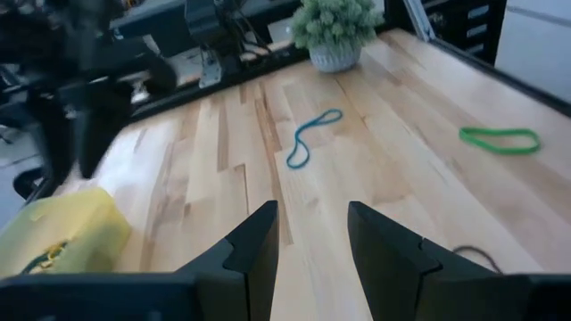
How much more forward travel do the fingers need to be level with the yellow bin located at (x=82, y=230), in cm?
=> 16.6 cm
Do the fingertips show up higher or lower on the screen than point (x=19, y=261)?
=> Higher
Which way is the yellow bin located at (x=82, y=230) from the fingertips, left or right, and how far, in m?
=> 0.231 m left
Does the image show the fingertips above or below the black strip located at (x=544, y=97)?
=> Below
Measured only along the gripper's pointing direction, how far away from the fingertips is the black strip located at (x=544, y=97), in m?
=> 0.247 m
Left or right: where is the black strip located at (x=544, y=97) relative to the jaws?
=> Right
